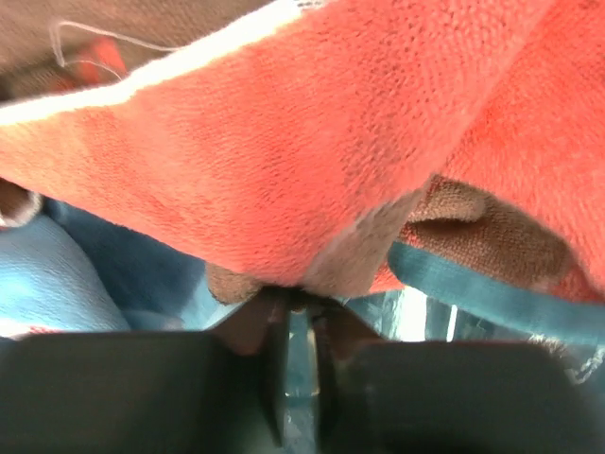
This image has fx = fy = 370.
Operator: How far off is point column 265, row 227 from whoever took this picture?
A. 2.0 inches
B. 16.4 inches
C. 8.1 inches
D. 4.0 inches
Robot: D.
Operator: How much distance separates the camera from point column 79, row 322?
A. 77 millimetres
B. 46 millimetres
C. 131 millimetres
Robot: C.
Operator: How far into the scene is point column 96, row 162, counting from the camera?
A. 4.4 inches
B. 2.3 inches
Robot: A.
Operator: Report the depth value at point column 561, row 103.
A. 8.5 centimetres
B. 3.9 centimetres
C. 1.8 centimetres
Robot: A.
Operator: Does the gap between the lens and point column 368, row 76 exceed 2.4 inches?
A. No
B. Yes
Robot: B.
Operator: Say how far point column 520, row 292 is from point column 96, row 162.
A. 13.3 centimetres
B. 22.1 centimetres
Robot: A.
